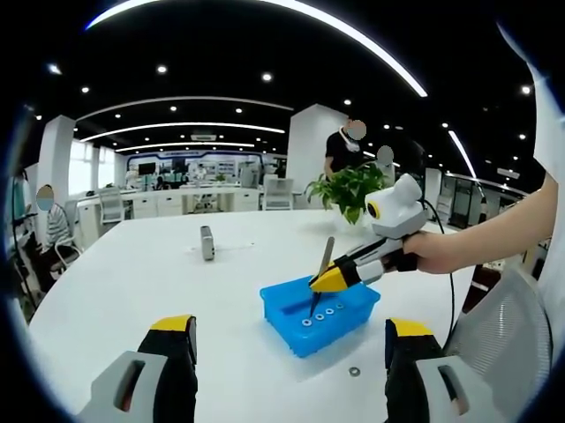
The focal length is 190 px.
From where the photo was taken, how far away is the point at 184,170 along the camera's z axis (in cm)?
435.4

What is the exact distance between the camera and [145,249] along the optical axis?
0.46m

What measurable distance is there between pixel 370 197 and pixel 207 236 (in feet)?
1.32

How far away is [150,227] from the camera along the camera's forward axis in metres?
0.68

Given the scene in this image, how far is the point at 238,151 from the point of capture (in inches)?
193.43

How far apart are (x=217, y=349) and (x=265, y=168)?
17.668 feet

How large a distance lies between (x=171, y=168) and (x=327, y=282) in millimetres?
5576

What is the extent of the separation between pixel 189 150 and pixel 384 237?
5815 millimetres

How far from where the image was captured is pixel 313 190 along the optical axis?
2.666 ft

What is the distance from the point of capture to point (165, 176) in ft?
13.56

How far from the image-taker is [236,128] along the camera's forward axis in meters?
4.55

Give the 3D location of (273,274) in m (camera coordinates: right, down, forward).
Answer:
(-0.047, 0.107, 0.432)

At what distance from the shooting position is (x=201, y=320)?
253 millimetres

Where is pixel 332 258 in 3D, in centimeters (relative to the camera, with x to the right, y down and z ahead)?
(11.8, 8.8, 54.8)

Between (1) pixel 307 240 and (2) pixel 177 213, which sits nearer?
(1) pixel 307 240

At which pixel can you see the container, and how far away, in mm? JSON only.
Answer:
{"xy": [308, 339], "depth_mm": 190}

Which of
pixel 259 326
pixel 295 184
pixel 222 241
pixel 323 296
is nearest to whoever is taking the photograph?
pixel 259 326
